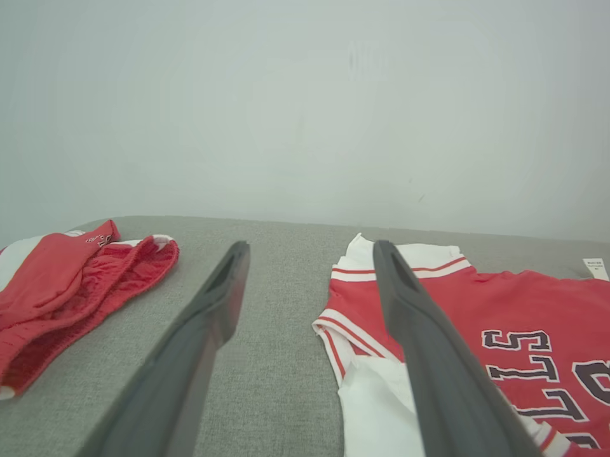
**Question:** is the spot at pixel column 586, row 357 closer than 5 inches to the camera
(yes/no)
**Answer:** No

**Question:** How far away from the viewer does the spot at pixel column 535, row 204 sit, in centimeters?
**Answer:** Its depth is about 66.1 centimeters.

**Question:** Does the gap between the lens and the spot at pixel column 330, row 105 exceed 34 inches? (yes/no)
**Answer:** No

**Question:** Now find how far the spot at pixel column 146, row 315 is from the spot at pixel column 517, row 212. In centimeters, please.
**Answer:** Around 73.7 centimeters, point to point.

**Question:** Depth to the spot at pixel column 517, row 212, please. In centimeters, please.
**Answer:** The spot at pixel column 517, row 212 sits about 66.7 centimeters away.

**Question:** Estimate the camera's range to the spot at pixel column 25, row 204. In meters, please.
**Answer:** The spot at pixel column 25, row 204 sits about 0.624 meters away.

